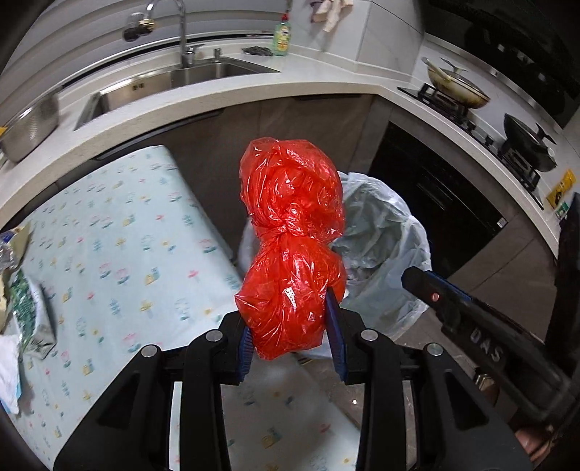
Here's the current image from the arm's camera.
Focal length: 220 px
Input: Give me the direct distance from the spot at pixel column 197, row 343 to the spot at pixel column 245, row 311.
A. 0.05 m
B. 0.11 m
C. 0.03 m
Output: C.
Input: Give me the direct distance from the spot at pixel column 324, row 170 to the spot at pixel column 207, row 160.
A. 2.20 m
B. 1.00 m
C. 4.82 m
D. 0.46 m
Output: D.
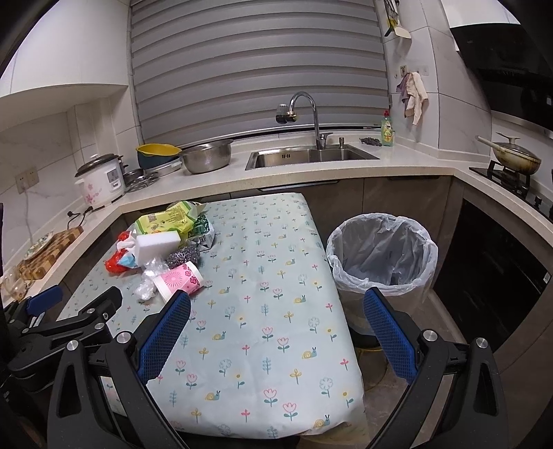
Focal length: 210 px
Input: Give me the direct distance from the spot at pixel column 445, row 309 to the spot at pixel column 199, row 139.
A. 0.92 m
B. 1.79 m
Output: B.
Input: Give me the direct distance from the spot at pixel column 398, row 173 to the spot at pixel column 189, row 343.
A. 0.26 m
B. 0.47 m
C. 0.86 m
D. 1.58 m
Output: C.
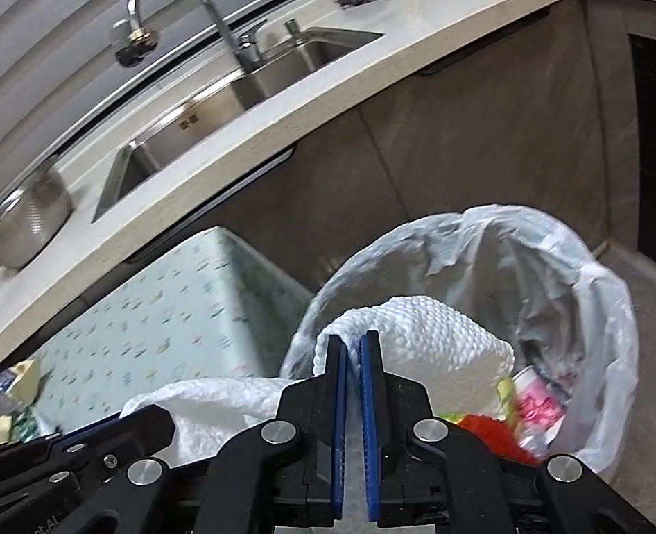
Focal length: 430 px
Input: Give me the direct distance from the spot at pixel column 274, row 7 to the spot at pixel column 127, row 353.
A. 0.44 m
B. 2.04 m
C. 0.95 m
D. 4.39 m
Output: C.
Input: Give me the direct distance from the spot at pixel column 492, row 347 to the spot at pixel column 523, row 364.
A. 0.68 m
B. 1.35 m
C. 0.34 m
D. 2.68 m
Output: C.
